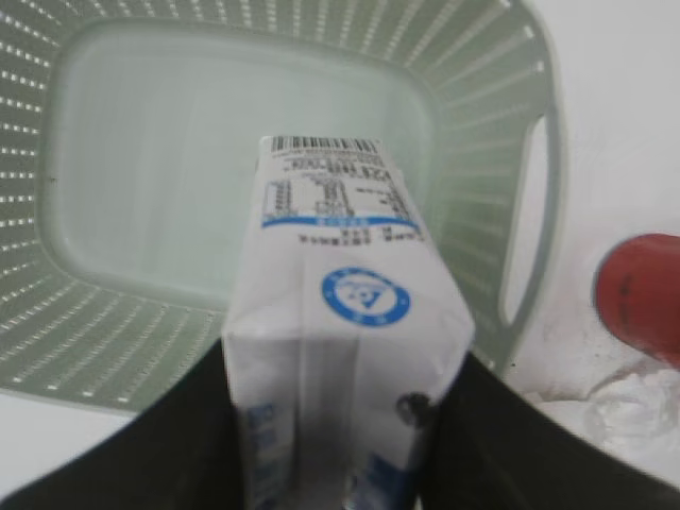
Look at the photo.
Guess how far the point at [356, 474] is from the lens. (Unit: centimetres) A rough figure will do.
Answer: 8 centimetres.
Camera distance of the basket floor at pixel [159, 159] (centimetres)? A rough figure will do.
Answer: 24 centimetres.
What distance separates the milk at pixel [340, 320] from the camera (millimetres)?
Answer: 67 millimetres.
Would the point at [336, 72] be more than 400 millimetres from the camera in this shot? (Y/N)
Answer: N.
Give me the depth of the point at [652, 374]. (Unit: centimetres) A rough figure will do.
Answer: 25 centimetres.
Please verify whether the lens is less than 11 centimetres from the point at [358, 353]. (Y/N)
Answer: Y.
